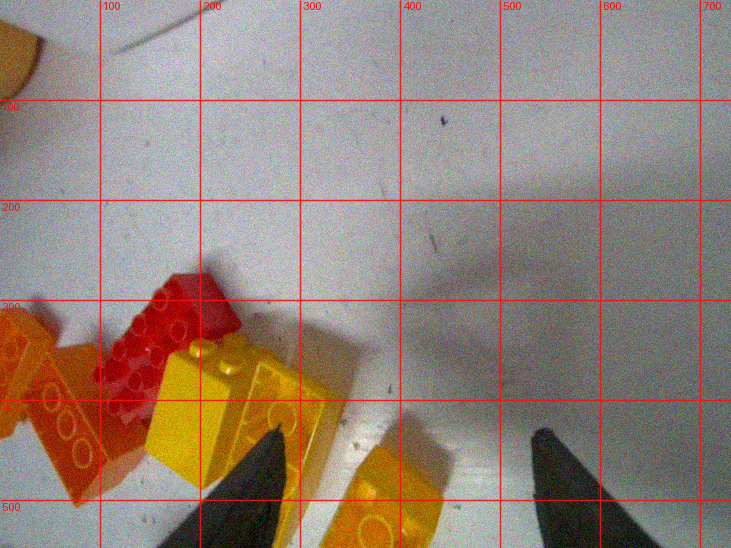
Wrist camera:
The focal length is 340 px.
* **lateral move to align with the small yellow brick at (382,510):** 0.8 centimetres left
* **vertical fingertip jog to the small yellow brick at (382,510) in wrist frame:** 3.8 centimetres down
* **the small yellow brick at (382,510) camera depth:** 11.6 centimetres
